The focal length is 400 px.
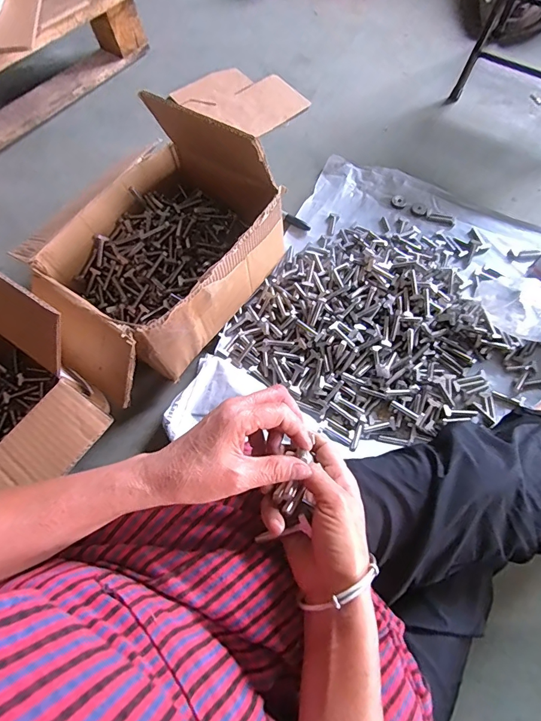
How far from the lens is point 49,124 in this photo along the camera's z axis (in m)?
0.968

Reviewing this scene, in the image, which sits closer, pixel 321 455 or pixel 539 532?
pixel 321 455

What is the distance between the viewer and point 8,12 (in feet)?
2.693

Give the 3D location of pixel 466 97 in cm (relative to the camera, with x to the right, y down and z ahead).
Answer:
(49.5, -66.4, 94.7)

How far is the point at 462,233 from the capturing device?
0.798m

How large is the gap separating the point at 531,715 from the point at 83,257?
0.932 m

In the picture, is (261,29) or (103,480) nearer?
(103,480)

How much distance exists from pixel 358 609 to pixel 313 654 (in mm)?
48

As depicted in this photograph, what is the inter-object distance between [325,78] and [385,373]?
32.90 inches

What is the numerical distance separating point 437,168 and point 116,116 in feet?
2.619

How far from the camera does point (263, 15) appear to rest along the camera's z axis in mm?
1125

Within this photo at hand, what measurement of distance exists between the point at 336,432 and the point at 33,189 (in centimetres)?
87.2

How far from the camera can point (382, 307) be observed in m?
0.695

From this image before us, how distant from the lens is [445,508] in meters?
0.362

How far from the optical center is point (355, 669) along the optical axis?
274 millimetres

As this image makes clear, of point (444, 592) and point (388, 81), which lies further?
point (388, 81)

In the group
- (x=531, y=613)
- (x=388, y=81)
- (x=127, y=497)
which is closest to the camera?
(x=127, y=497)

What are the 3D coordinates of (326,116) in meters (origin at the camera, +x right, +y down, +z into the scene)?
(0.140, -0.606, 0.945)

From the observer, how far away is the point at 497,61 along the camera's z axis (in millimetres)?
981

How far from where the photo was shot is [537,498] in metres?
0.417

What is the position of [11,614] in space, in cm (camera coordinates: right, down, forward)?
(-11.5, 11.3, 18.9)

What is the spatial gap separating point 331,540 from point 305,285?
1.679 ft

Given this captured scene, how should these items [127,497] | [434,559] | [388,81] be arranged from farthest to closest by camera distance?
[388,81] > [434,559] > [127,497]
